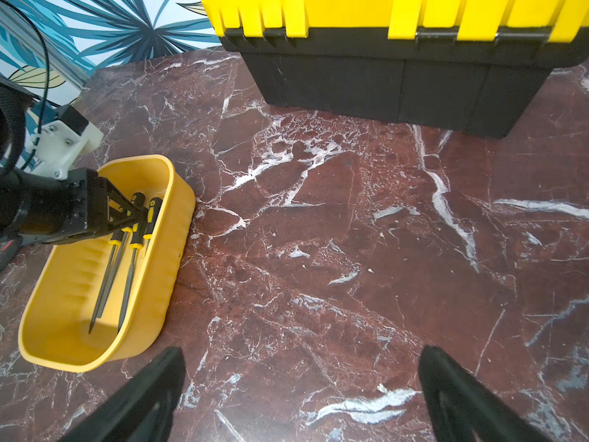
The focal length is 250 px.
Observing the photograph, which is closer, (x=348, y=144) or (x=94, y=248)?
(x=348, y=144)

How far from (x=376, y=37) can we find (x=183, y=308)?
34.9cm

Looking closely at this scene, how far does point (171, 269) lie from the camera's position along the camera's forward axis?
0.32 metres

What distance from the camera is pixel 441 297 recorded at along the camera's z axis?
0.24m

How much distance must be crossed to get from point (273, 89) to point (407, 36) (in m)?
0.21

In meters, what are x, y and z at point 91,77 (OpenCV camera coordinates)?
(-0.527, -0.348, 0.651)

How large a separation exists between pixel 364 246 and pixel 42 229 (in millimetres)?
331

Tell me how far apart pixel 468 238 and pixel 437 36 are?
17.6 cm

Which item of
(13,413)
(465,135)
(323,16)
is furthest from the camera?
(13,413)

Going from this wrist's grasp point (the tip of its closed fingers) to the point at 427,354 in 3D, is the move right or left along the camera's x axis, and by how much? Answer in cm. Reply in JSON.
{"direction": "right", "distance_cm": 4.6}

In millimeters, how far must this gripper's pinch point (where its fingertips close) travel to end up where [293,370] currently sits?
184

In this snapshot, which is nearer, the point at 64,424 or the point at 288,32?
the point at 288,32

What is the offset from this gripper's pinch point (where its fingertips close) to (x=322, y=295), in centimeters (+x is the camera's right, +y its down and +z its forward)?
(2.8, 2.7, 17.7)

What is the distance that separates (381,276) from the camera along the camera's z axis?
26.2 cm

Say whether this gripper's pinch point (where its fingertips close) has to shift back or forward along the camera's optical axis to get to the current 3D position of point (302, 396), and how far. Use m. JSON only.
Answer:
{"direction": "forward", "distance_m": 0.147}

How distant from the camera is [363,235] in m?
0.28

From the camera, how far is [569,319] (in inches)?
8.04

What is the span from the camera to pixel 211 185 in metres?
0.38

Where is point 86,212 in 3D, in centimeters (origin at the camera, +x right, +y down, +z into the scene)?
(-21.7, -0.8, 26.4)

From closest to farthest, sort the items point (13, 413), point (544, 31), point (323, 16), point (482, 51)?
point (544, 31) < point (482, 51) < point (323, 16) < point (13, 413)

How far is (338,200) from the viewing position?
30.9cm

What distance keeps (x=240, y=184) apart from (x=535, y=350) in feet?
1.18

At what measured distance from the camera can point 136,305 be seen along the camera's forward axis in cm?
26.5

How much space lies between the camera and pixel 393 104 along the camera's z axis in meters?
0.29

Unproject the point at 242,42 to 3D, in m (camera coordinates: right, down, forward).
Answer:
(-0.061, -0.196, 0.292)

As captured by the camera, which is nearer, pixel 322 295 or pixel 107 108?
pixel 322 295

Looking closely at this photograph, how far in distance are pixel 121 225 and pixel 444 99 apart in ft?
1.36
